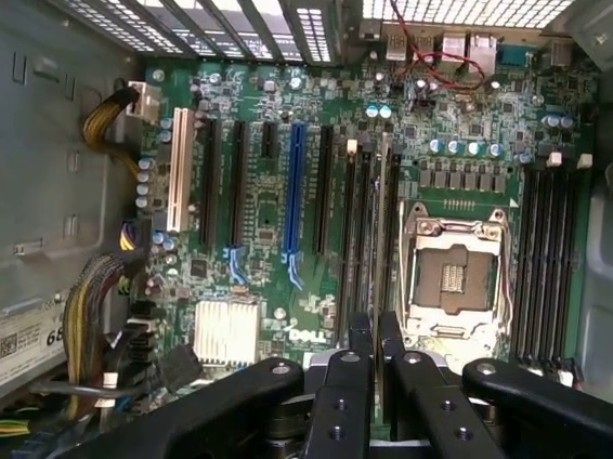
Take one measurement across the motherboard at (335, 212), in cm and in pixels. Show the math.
Physical size: about 31.5 cm
Edge pixels: (140, 218), (587, 206)
Size in pixels = sqrt((587 - 140)^2 + (218 - 206)^2) = 447 px
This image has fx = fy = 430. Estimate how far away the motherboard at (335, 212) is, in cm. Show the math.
Depth = focal length * physical size / size in pixels = 430 * 31.5 / 447 = 30.3 cm
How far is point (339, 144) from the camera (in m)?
0.302
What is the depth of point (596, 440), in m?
0.078
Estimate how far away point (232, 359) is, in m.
0.304
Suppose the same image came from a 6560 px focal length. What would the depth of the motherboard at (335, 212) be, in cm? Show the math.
Depth = focal length * physical size / size in pixels = 6560 * 31.5 / 447 = 462.3 cm
